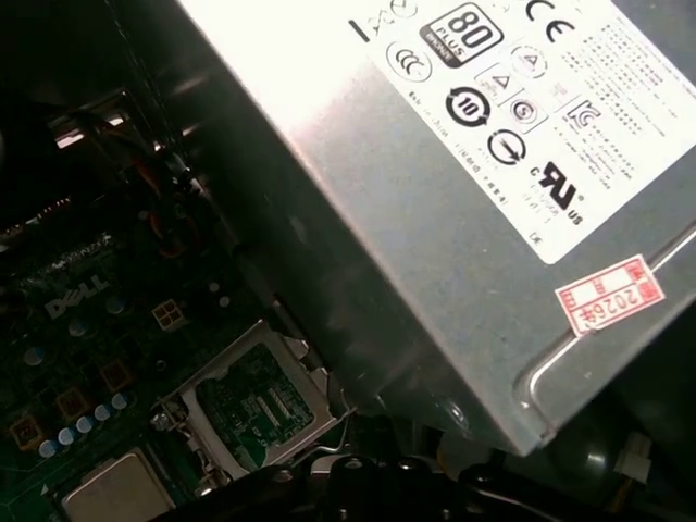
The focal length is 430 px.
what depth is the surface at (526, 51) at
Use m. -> 0.066 m.
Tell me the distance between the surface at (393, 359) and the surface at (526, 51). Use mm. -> 56 mm.
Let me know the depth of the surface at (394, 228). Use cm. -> 5.6 cm.
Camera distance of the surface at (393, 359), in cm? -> 8.0 cm.
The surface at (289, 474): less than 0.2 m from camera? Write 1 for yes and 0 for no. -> 1
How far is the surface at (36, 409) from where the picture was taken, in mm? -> 167 mm.
